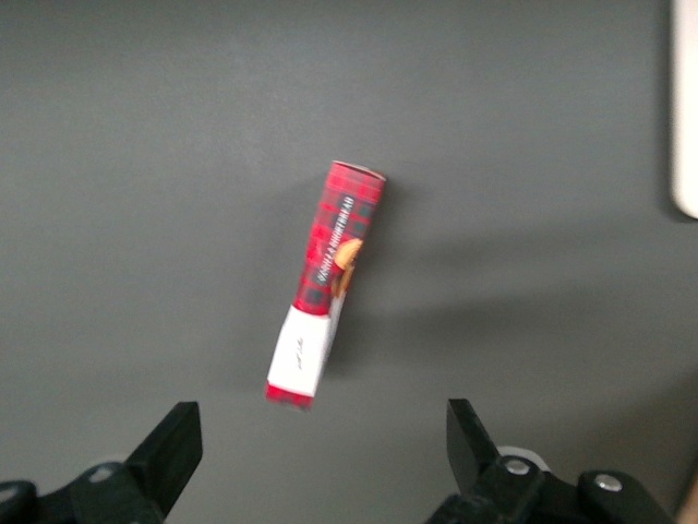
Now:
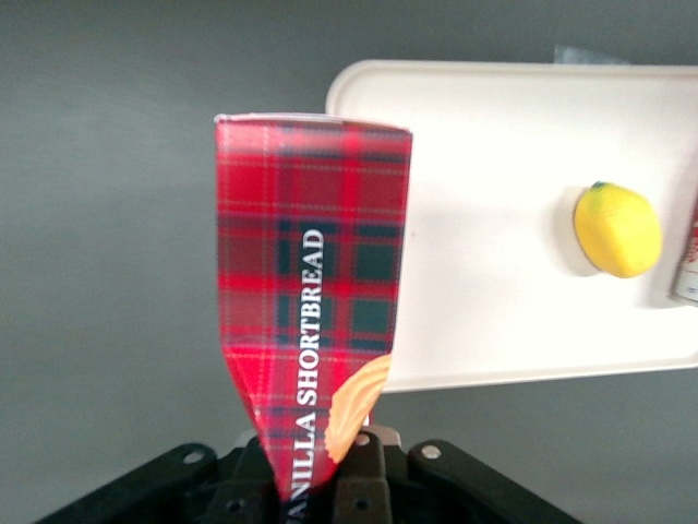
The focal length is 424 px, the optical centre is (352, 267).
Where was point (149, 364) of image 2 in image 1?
[512, 213]
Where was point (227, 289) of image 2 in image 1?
moved
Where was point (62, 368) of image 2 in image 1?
[444, 222]
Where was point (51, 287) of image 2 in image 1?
[440, 152]
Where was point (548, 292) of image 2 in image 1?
out of view
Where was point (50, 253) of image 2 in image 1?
[441, 123]
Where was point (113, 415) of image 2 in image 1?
[481, 262]
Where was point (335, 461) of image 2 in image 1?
moved
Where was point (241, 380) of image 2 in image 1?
moved
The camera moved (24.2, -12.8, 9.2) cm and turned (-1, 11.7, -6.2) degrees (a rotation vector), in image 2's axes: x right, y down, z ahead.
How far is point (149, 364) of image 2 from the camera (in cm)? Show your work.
Same point in image 1: (512, 213)
Lens distortion: small
Corrected for the turn = (512, 213) rotated by (1, -11.7, 6.2) degrees = (424, 221)
Disparity in x = 424 - 149 = 275 px
Pixels from centre = 424 - 352 = 72 px
Depth = (focal length * move right - pixels from centre * move ahead) / disparity = (424 * 24.2 - 72 * 9.2) / 275 = (10260.8 - 662.4) / 275 = 9598.4 / 275 = 34.9 cm
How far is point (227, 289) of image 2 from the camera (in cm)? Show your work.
Same point in image 1: it moved, so can't triangulate
Estimated depth ~ 8.8 cm
